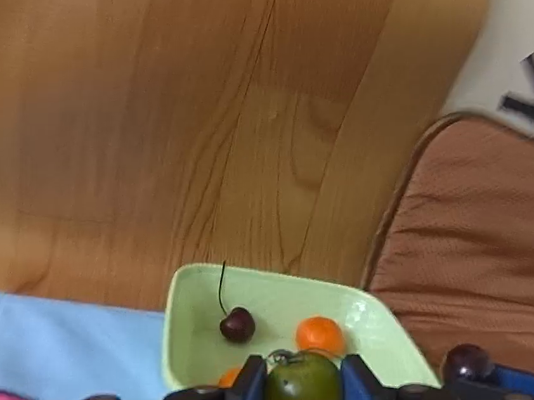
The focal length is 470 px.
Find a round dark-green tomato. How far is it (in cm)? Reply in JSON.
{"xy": [302, 397], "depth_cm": 14.8}
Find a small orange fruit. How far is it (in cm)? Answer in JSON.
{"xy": [319, 333], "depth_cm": 37.4}
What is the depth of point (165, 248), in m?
0.420
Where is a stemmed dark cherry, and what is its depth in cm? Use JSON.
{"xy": [236, 324], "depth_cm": 37.0}
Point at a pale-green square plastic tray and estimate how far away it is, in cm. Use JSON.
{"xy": [197, 321], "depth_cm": 37.3}
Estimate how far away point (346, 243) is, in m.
0.474
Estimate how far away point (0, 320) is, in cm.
30.3
